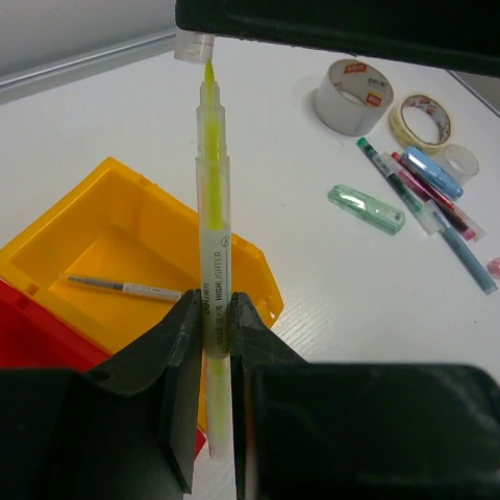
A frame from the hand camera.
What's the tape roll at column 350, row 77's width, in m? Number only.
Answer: 0.080
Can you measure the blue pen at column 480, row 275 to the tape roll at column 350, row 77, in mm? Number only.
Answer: 281
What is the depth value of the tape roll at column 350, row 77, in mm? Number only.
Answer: 507
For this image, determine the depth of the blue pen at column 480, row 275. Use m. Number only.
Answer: 0.430
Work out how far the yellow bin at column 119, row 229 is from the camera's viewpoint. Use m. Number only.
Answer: 0.360
